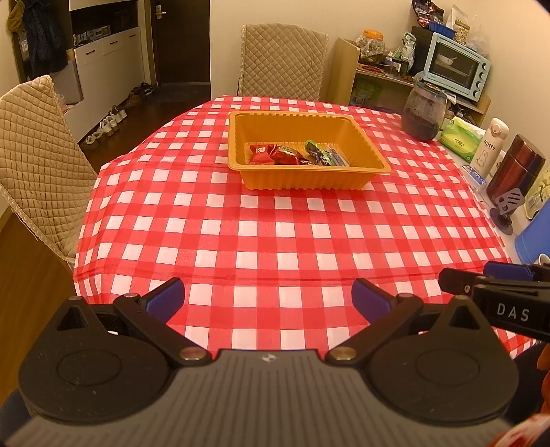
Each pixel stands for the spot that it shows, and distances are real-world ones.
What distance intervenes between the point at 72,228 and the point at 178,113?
1905mm

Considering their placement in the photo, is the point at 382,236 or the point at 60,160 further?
the point at 60,160

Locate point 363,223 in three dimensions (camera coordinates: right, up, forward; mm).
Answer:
(157, -10, 404)

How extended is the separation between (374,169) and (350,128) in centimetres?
17.2

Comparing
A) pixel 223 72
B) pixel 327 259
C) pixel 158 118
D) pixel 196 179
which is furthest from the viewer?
pixel 158 118

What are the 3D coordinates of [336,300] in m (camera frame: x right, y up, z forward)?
(0.087, -0.106, 0.308)

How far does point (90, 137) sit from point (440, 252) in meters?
2.499

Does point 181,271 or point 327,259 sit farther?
point 327,259

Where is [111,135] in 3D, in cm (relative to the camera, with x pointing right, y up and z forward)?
(-145.8, 75.8, 198.2)

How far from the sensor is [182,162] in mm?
471

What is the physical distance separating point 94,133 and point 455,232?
2.545 metres

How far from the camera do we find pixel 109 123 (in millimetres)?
1963

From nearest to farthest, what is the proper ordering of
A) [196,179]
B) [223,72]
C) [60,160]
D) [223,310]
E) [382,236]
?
[223,310]
[382,236]
[196,179]
[60,160]
[223,72]

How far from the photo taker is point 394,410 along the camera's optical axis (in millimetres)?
37

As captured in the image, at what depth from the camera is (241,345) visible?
26.2 cm

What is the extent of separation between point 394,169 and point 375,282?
30.5cm

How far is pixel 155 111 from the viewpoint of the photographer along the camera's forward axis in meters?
2.330

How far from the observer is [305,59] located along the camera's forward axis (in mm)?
1119

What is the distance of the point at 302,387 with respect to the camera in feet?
0.158

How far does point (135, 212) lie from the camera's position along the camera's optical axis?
38.6 centimetres

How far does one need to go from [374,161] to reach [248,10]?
1.282m

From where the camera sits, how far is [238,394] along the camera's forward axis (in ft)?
0.151

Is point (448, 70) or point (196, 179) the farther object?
point (448, 70)
